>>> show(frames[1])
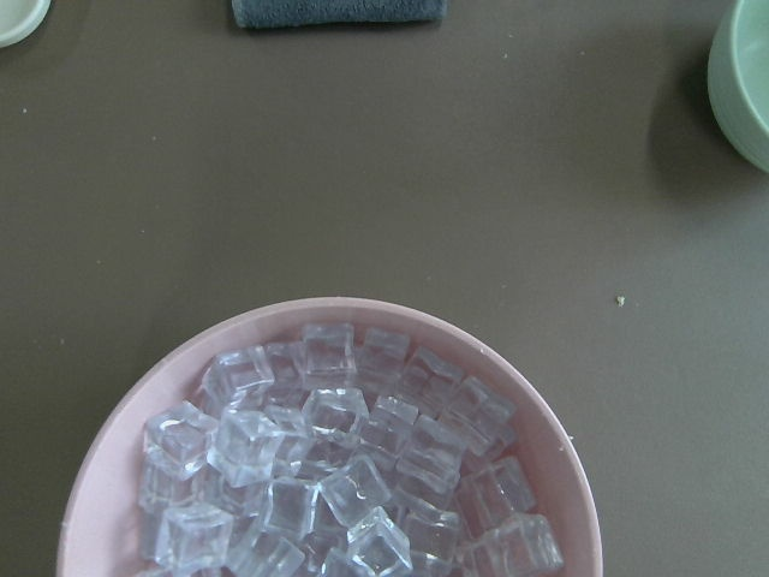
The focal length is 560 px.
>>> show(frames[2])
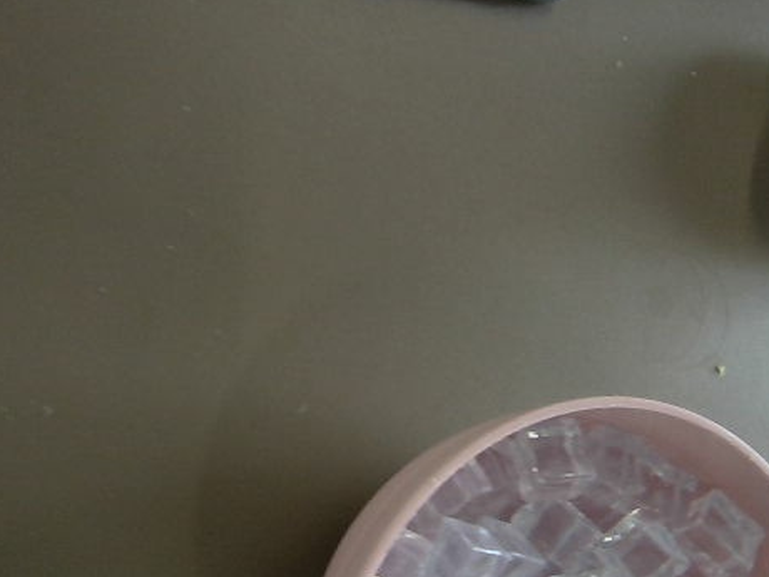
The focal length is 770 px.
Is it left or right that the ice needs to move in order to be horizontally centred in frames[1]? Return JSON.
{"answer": "right"}
